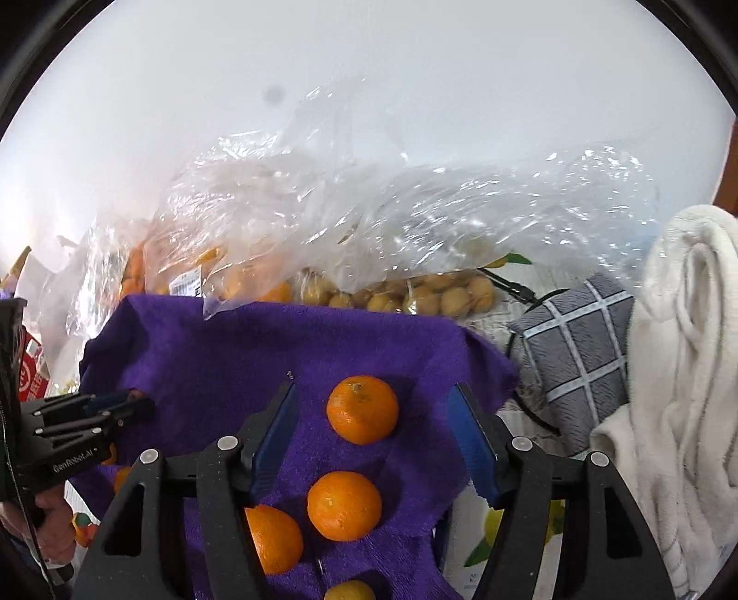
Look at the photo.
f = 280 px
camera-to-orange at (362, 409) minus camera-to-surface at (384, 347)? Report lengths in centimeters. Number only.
-3.6

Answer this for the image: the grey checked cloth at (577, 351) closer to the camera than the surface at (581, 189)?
no

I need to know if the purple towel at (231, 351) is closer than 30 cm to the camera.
yes

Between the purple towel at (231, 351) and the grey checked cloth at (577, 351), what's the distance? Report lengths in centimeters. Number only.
25.1

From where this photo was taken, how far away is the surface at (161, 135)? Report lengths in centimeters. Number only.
19.5

